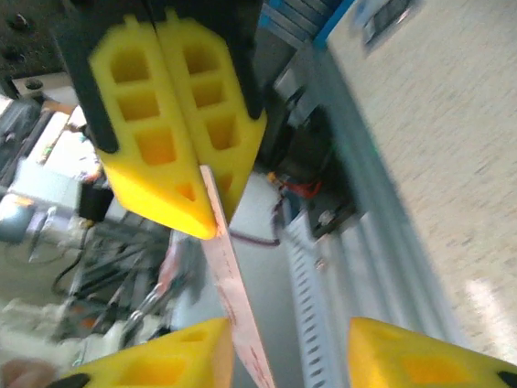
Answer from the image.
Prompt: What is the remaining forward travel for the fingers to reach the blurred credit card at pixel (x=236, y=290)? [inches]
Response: 0.9

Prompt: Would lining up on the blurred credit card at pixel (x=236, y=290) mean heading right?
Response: no

